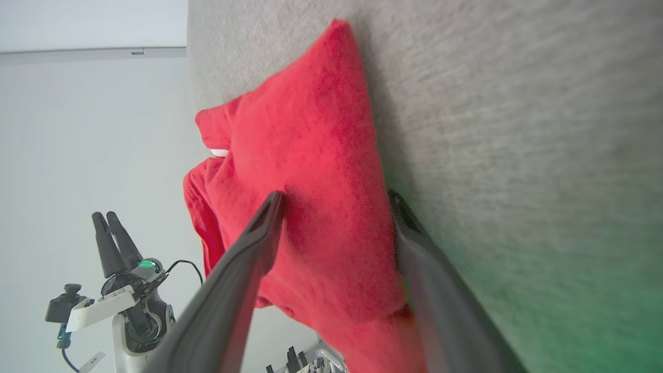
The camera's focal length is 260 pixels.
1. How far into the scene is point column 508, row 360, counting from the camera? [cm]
That's 5.1 cm.
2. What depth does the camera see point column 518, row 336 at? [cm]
The depth is 7.3 cm.
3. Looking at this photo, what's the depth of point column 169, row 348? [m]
Roughly 0.054 m from the viewpoint.
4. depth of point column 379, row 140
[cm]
Close to 9.2 cm.
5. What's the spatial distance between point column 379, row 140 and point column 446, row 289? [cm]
Looks like 5.2 cm.
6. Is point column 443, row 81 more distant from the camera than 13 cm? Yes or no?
No.
